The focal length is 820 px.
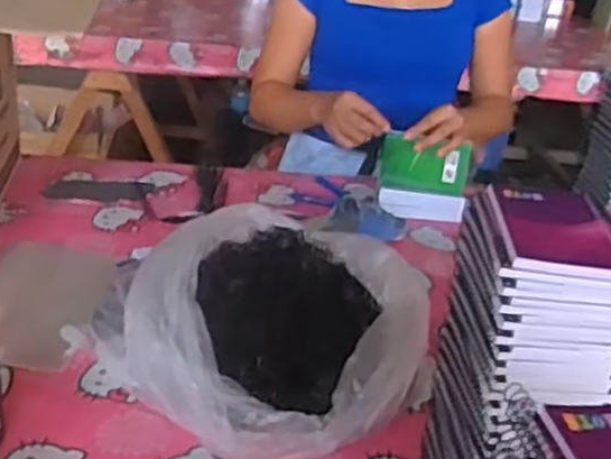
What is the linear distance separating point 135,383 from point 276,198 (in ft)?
1.775

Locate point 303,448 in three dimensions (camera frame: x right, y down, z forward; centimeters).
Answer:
(-0.2, 18.6, 69.8)

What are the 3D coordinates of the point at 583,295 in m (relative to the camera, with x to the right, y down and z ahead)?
(0.183, 0.043, 0.541)

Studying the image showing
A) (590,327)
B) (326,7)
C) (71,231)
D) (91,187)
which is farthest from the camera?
(326,7)

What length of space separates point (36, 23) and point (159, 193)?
33.9 cm

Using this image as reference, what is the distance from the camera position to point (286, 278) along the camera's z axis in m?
0.868

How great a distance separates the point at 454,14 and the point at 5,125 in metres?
0.794

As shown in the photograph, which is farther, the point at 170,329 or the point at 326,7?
the point at 326,7

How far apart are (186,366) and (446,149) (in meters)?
0.653

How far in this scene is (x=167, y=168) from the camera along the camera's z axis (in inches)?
54.31

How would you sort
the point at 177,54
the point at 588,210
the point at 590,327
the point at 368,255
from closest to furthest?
the point at 590,327 → the point at 588,210 → the point at 368,255 → the point at 177,54

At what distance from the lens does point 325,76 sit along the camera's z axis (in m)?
1.514

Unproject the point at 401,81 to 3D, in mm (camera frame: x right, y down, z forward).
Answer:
(180, -277, 1525)

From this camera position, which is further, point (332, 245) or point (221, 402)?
point (332, 245)

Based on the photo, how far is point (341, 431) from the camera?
0.732m

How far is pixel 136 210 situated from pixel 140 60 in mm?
1168

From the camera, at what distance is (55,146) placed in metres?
2.462

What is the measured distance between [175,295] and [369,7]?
2.595ft

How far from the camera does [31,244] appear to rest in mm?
1112

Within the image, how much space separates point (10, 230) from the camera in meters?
1.134

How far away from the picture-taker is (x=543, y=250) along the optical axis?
0.554 metres

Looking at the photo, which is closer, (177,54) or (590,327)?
(590,327)

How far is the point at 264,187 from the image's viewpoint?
135.4cm
